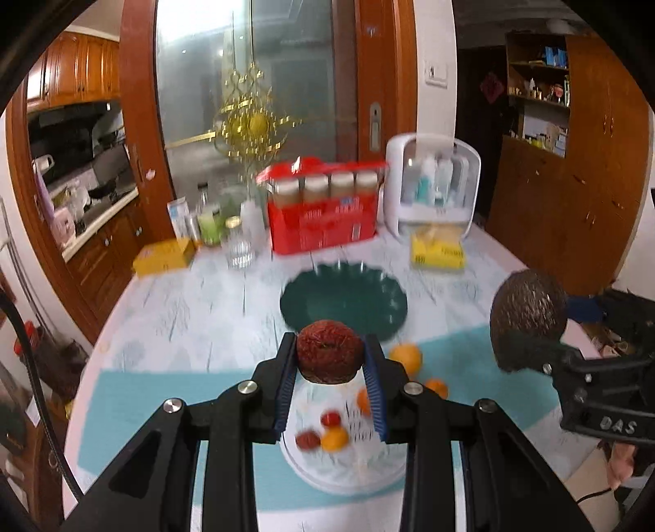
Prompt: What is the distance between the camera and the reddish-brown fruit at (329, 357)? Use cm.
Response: Estimated at 10.1cm.

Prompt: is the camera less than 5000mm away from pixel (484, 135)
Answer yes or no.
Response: yes

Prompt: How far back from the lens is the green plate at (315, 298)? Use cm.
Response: Close to 50.4cm.

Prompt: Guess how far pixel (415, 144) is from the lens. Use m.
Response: Maybe 0.582m.

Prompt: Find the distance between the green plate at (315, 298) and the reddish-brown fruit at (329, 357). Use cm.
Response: Straight line: 40.4cm.

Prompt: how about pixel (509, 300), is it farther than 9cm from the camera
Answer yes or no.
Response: yes

